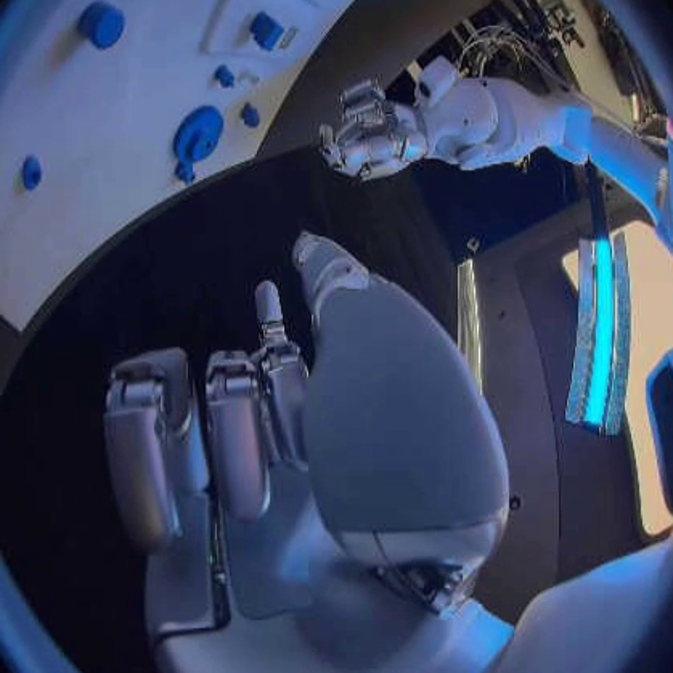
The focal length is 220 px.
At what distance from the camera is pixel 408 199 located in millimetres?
1867

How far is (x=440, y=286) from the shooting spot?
1851 mm

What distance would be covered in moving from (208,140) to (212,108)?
0.03 m

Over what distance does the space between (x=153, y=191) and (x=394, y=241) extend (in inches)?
56.04

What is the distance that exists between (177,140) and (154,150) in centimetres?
2.4

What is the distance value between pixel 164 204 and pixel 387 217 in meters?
1.46

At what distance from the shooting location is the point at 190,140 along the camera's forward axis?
15.1cm

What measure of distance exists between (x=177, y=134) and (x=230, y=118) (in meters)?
0.07

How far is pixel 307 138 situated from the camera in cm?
42.6

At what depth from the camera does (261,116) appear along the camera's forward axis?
0.749ft

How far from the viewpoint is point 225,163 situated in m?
0.26

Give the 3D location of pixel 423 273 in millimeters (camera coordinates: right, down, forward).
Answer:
(695, -398, 1623)

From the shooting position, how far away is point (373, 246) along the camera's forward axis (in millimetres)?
1188

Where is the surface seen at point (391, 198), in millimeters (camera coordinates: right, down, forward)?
(442, -879, 1561)

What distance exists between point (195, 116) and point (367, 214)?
1214mm

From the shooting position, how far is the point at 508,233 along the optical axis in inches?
85.16

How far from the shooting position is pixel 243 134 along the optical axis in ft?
0.76

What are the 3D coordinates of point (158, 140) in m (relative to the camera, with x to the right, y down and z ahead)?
(-0.163, -0.145, 0.125)
